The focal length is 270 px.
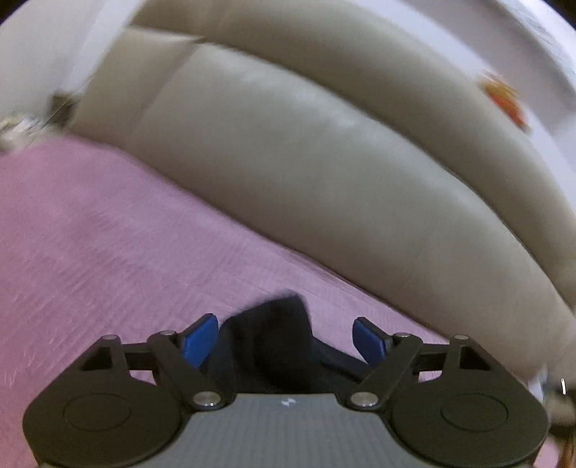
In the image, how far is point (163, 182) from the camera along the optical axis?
530 millimetres

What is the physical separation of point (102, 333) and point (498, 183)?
800 mm

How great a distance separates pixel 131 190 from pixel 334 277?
1.477 ft

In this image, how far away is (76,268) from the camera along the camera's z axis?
0.843ft

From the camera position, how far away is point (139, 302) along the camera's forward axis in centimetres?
27.8

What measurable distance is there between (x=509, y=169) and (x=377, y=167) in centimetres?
38.6

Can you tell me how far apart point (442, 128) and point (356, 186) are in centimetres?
25.7

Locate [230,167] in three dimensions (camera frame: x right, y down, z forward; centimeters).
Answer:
(-10.8, -17.0, 48.6)

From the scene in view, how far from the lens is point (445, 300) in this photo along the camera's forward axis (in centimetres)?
53.9

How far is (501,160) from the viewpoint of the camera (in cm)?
46.8

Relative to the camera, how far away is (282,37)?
42.3cm

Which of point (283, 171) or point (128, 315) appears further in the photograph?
point (283, 171)

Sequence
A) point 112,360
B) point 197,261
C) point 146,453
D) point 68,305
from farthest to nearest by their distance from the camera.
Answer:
1. point 197,261
2. point 68,305
3. point 112,360
4. point 146,453

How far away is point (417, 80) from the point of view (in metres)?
0.43

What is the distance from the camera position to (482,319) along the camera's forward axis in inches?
21.57

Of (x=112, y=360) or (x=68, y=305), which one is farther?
(x=68, y=305)

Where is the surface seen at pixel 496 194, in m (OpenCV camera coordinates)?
(0.519, -0.154, 0.505)

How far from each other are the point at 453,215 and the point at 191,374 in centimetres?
58.4

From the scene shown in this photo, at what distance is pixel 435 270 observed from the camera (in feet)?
1.70

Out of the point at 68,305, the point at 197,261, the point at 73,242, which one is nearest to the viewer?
the point at 68,305

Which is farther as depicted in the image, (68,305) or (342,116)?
(342,116)

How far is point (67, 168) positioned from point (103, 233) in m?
0.24

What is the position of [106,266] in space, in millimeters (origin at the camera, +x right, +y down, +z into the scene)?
(-232, 12, 290)
